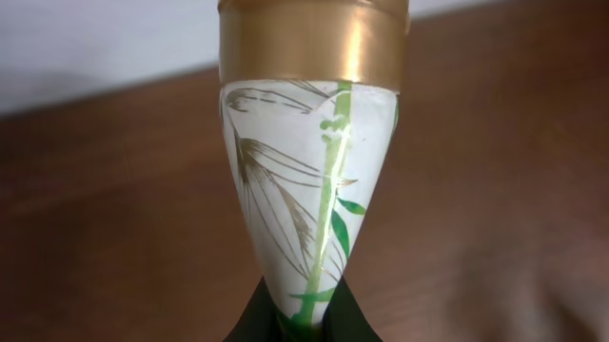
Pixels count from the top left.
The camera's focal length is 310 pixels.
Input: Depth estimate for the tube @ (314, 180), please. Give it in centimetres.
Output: ~5.8 cm.
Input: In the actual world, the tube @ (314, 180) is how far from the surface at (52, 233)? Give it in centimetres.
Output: ~46.6 cm.
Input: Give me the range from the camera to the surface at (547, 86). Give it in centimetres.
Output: ~49.9 cm.
